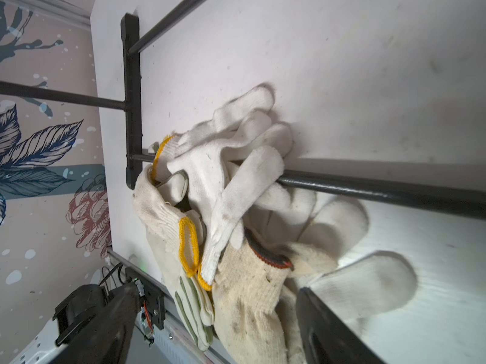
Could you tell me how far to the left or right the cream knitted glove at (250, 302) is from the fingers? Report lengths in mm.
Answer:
Around 29 mm to the right.
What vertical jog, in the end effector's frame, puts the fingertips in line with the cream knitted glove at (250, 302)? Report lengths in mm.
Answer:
The gripper should go 73 mm down.
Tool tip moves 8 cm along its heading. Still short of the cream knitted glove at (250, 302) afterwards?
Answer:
no
